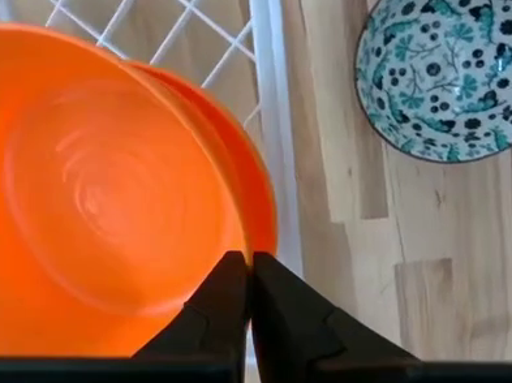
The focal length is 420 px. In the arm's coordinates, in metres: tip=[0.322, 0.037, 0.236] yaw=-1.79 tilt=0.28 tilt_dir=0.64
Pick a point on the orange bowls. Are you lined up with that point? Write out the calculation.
Orange bowls: pixel (57, 185)
Where the gripper would land: (279, 216)
Gap right in the picture ≈ -0.077 m
Gap up in the picture ≈ 0.018 m
Picture right, in the arm's axes = (cos(yaw), sin(yaw)) = (cos(-1.79), sin(-1.79)) = (-0.217, -0.976)
Picture up, in the arm's axes = (-sin(yaw), cos(yaw)) = (0.976, -0.217)
Move = gap right × picture right + gap up × picture up = -0.077 × (-0.217, -0.976) + 0.018 × (0.976, -0.217) = (0.034, 0.071) m
Target = tip + move = (0.322, 0.037) + (0.034, 0.071) = (0.356, 0.108) m
Length of the move = √(0.034² + 0.071²) = 0.079 m
Lined up (within 0.02 m)? 0.079 ≥ 0.02, so no
